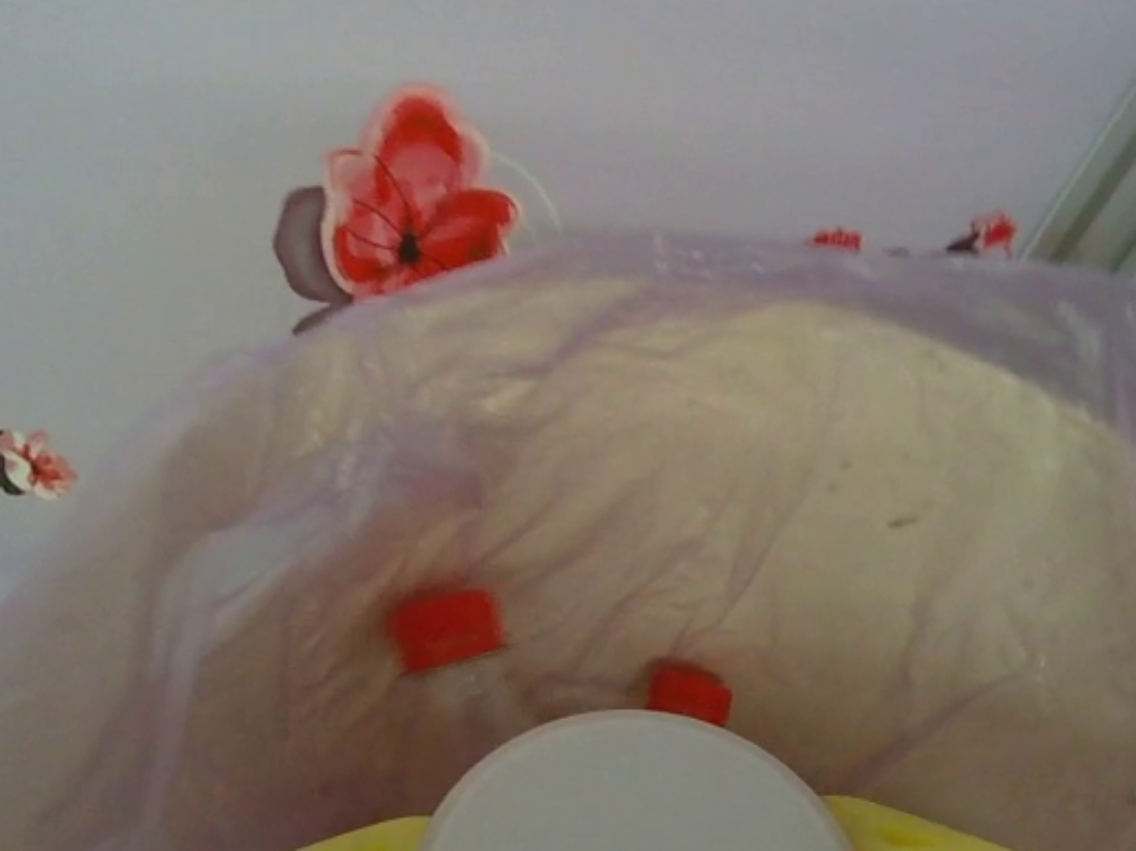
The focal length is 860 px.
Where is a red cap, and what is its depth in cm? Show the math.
Pixel: (684, 690)
Edge pixels: (650, 682), (730, 701)
Span in the image = sqrt((730 - 650)^2 + (701 - 682)^2) = 82 px
Real span ≈ 2.9 cm
Distance = focal length * real span / span in the image = 860 * 2.9 / 82 = 30.4 cm
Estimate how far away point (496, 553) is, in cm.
24.5
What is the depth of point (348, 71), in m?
0.274
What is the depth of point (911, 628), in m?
0.261
